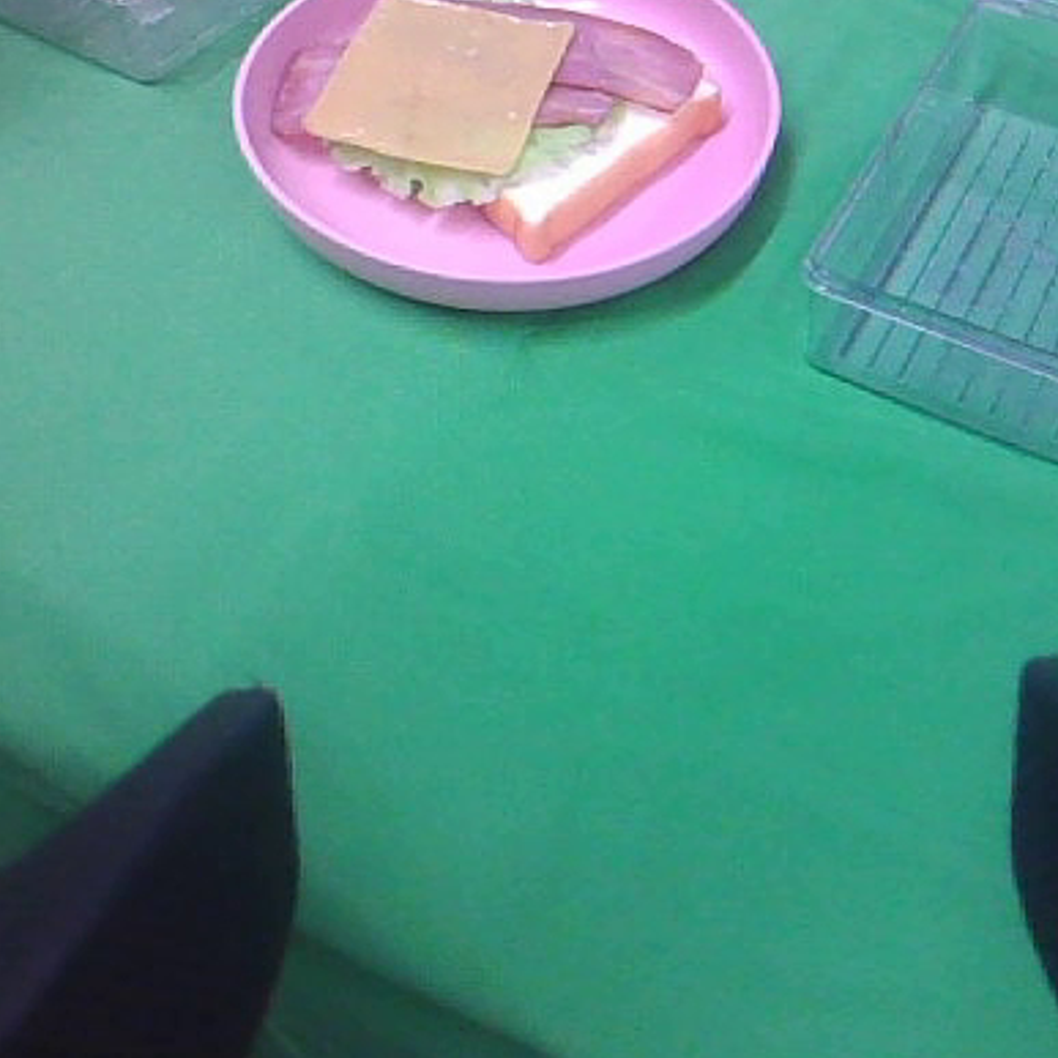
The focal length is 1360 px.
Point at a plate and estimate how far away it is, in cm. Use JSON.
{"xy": [411, 250], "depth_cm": 48.9}
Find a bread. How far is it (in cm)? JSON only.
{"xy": [545, 209], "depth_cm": 48.1}
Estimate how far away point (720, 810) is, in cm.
36.5
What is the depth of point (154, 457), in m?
0.433
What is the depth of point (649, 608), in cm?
40.4
